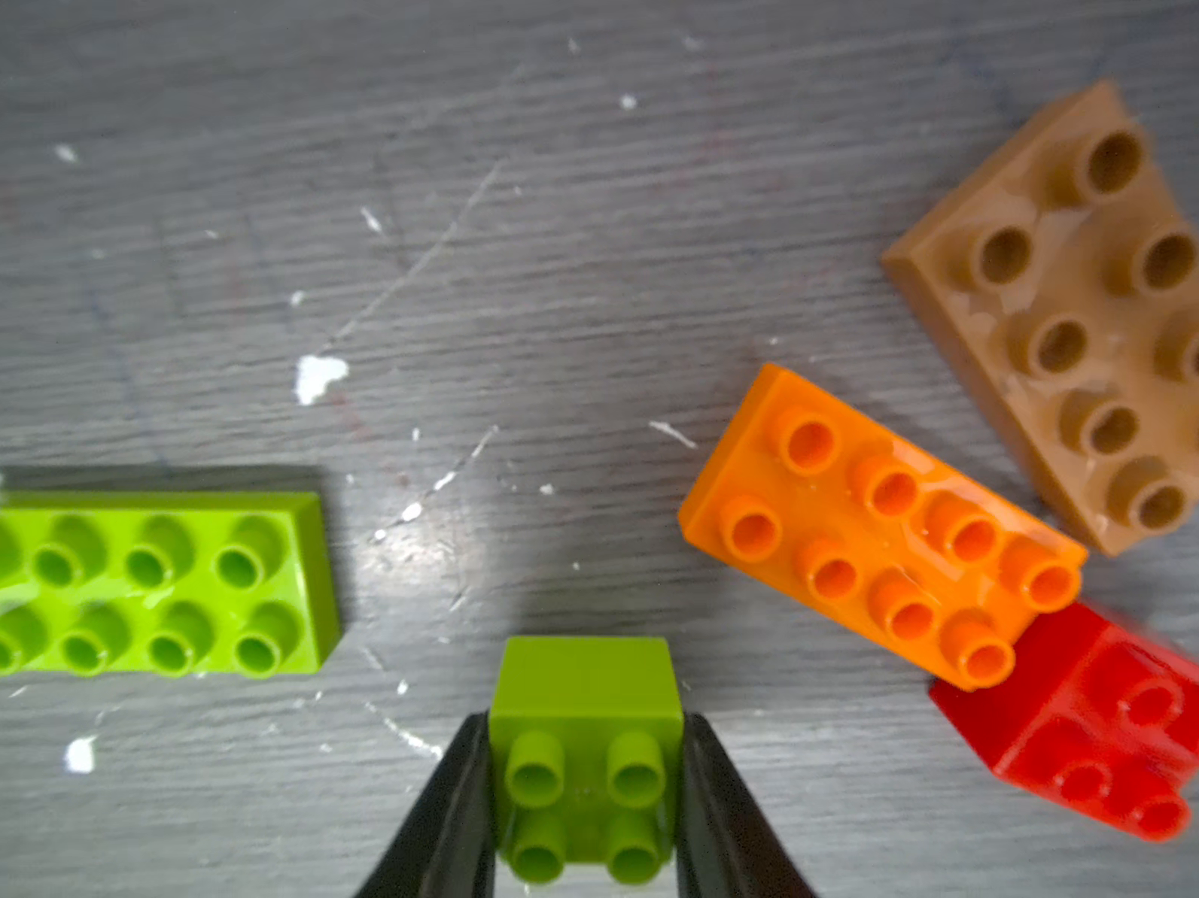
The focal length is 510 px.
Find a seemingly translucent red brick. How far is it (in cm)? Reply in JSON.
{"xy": [1105, 730], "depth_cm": 8.4}
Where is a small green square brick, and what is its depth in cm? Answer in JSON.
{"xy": [585, 681], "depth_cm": 8.6}
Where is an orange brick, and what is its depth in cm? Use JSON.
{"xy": [883, 527], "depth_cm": 8.3}
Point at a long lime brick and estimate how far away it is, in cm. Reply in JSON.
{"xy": [134, 580], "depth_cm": 8.6}
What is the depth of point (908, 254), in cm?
7.3
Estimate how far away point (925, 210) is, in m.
0.08
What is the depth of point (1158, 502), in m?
0.08
